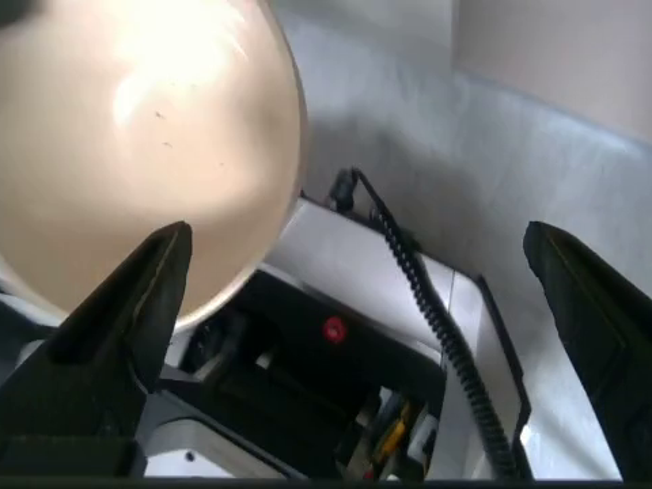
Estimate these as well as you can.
Input: How do the spot at pixel column 323, row 310 and the spot at pixel column 389, row 98 compare, which is closer to the camera?
Output: spot at pixel column 323, row 310
Input: What's the straight distance from the spot at pixel column 412, row 340 over to the spot at pixel column 330, row 174 (cm)?
Output: 33.1
Input: what's the real distance the spot at pixel column 651, row 266 to the spot at pixel column 302, row 313
Use cm.
Output: 46.8
Input: For the log: distance between the spot at pixel column 375, row 390 and the spot at pixel column 389, row 98 (cm)?
Output: 41.4
Input: Which of the spot at pixel column 412, row 340 and the spot at pixel column 330, row 174 is at the front, depth-wise?
Output: spot at pixel column 412, row 340
